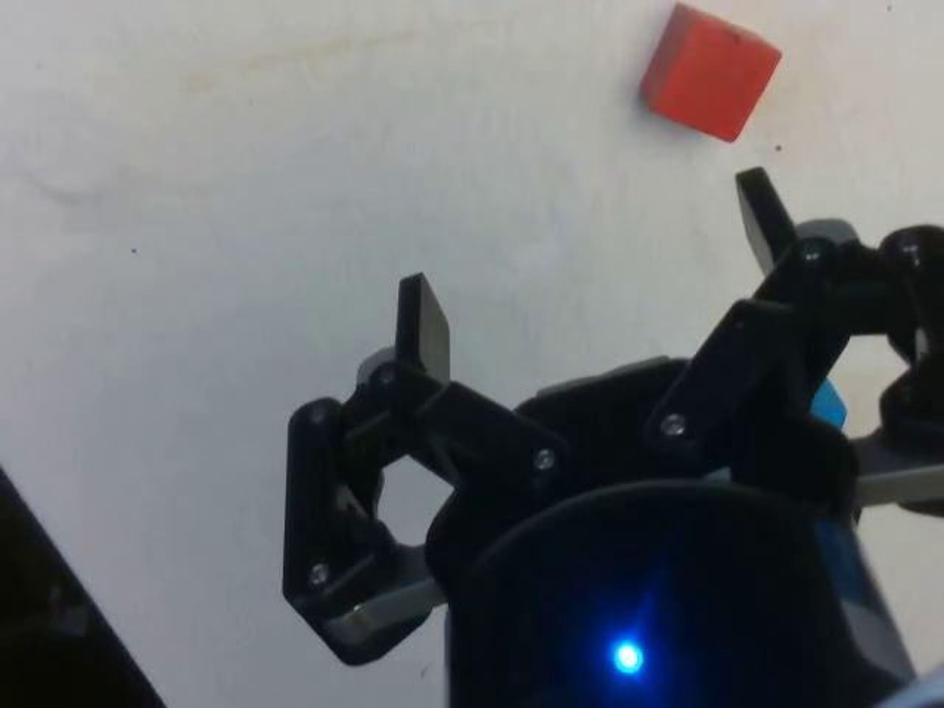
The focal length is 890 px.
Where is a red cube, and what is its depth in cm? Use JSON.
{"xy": [710, 71], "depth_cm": 44.5}
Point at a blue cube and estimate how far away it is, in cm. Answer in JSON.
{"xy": [831, 401], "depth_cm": 55.1}
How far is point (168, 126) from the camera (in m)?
0.519
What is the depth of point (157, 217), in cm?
54.7
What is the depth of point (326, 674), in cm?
74.1
